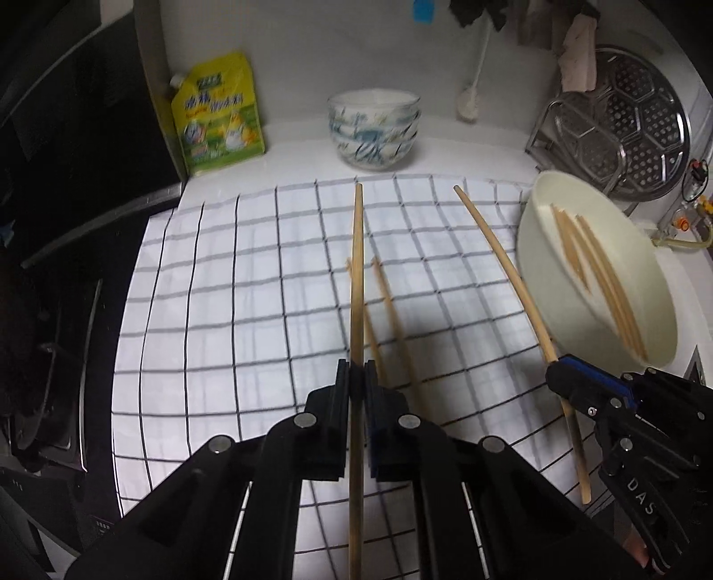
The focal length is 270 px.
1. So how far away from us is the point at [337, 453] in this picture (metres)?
About 0.070 m.
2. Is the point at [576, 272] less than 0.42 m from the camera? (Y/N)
Y
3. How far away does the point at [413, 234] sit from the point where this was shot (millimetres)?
About 290 mm from the camera.
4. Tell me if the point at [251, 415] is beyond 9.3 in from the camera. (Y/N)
N
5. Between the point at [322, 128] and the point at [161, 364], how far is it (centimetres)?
Close to 40.0 cm.
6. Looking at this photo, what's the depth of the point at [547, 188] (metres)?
Looks like 0.284 m.
